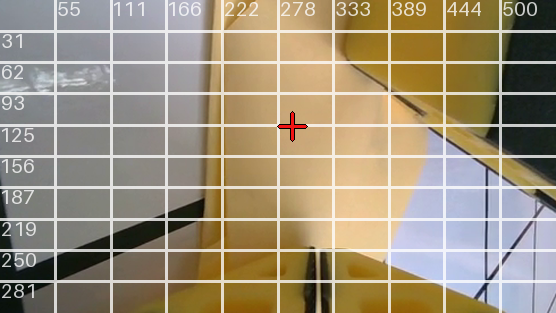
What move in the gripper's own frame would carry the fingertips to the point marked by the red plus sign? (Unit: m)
0.006 to the left, 0.021 up and 0.023 forward
